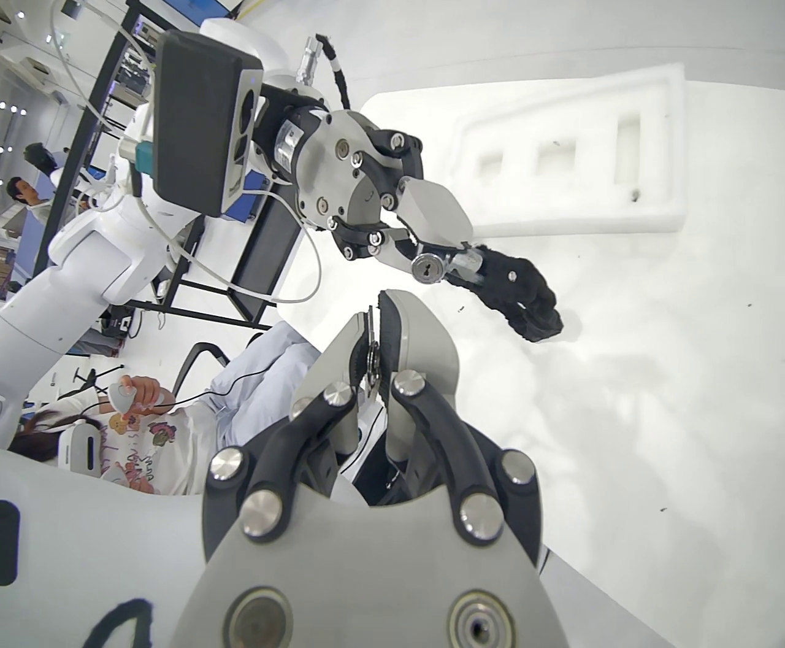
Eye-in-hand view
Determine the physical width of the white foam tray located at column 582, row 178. ~0.312 m.
